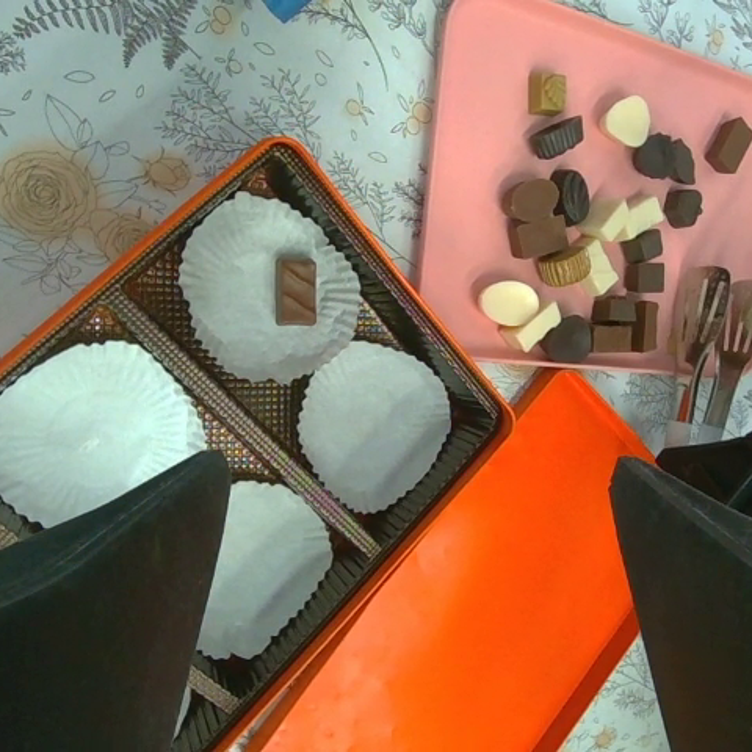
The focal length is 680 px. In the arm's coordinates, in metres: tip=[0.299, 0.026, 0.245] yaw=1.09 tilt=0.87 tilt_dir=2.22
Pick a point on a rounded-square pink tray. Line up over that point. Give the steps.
Rounded-square pink tray: pixel (509, 38)
Going straight down, the gripper lands at: (233, 376)
Gap right in the picture ≈ 0.172 m
Gap up in the picture ≈ 0.199 m
Picture right, in the arm's axes = (cos(yaw), sin(yaw)) = (cos(1.09), sin(1.09)) = (0.462, 0.887)
Picture up, in the arm's axes = (-sin(yaw), cos(yaw)) = (-0.887, 0.462)
Move = gap right × picture right + gap up × picture up = 0.172 × (0.462, 0.887) + 0.199 × (-0.887, 0.462) = (-0.097, 0.245) m
New position = tip + move = (0.299, 0.026) + (-0.097, 0.245) = (0.202, 0.271) m
Distance to move = √((-0.097)² + 0.245²) = 0.264 m
Lined up before the move (within 0.02 m)? 0.264 ≥ 0.02, so no
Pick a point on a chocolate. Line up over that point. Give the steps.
Chocolate: pixel (730, 141)
Going straight down, the gripper lands at: (233, 376)
Gap right in the picture ≈ 0.355 m
Gap up in the picture ≈ 0.156 m
Picture right, in the arm's axes = (cos(yaw), sin(yaw)) = (cos(1.09), sin(1.09)) = (0.462, 0.887)
Picture up, in the arm's axes = (-sin(yaw), cos(yaw)) = (-0.887, 0.462)
Move = gap right × picture right + gap up × picture up = 0.355 × (0.462, 0.887) + 0.156 × (-0.887, 0.462) = (0.026, 0.387) m
New position = tip + move = (0.299, 0.026) + (0.026, 0.387) = (0.325, 0.413) m
Distance to move = √(0.026² + 0.387²) = 0.388 m
Lined up before the move (within 0.02 m)? 0.388 ≥ 0.02, so no
